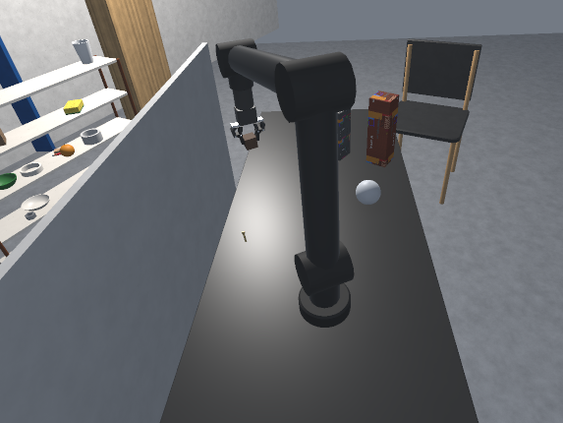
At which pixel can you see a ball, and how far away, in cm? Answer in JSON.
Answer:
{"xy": [367, 192], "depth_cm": 99.8}

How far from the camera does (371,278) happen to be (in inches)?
33.37

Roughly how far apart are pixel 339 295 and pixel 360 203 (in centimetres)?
35.4

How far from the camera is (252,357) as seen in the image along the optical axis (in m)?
0.738

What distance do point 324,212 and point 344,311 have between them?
0.241m

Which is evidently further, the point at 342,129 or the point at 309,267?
the point at 342,129

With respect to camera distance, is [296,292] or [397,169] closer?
[296,292]

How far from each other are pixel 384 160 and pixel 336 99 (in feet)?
2.306

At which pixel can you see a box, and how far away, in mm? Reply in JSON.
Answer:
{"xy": [381, 128], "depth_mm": 1099}

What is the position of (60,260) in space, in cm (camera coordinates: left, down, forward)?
(36.4, 7.9, 68.2)

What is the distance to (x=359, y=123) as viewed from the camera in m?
1.409

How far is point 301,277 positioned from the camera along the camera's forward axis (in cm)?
73.9

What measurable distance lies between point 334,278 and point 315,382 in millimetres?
177

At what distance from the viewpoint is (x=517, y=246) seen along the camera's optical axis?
2.009 metres

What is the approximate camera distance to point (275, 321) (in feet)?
2.599

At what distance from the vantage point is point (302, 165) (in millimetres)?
577

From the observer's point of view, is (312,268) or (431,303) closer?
(312,268)

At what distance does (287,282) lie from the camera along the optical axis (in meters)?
0.864

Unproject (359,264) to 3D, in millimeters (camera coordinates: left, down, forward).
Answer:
(-179, 119, 884)
